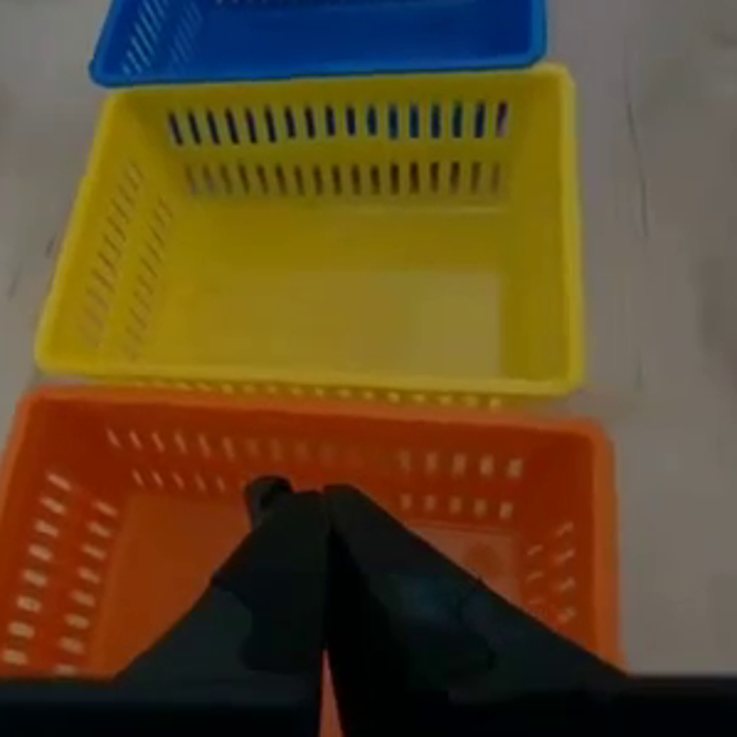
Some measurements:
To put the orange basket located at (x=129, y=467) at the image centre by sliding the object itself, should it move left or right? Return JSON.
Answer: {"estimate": "right"}
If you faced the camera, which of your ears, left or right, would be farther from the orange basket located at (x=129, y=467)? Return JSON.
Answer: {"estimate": "left"}
